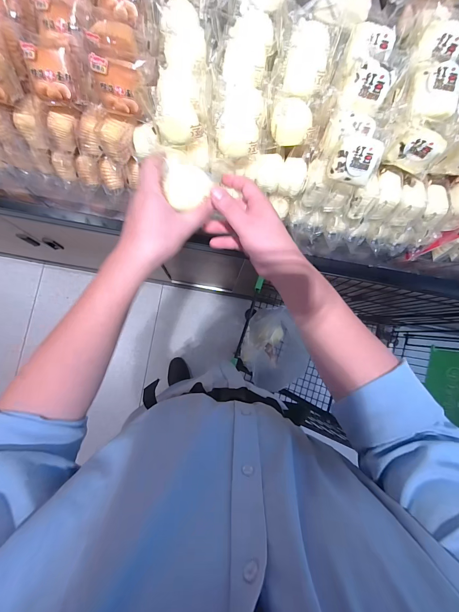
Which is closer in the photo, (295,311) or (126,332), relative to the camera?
(295,311)

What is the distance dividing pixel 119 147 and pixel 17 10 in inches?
8.37

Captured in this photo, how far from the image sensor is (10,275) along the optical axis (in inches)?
63.36

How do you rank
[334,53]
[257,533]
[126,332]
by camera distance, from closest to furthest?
[257,533] < [334,53] < [126,332]

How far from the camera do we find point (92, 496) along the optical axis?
0.777 feet

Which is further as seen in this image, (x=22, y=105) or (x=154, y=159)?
(x=22, y=105)

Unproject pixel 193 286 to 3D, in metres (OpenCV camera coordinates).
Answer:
(-0.184, -0.096, 1.434)

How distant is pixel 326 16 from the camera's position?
41.4 cm

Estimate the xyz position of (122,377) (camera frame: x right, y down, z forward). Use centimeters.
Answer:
(-51.8, 34.5, 137.4)

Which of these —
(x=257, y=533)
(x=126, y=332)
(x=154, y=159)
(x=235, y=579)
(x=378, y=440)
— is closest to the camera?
(x=235, y=579)

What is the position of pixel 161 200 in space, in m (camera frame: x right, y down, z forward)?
(-0.083, -0.129, 0.348)

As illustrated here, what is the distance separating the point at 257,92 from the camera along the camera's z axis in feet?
1.41

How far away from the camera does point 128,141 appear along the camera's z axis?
46.4 centimetres

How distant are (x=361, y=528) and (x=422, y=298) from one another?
2.264 ft

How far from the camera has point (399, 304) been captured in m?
0.86

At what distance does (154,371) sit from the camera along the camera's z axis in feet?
4.68

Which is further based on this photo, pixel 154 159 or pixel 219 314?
pixel 219 314

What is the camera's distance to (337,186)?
471mm

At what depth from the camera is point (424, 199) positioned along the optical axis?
0.47m

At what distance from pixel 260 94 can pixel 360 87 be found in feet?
0.47

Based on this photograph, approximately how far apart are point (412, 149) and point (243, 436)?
48.6 cm

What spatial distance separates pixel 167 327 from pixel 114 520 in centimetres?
126.3

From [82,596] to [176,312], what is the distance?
131.6 centimetres
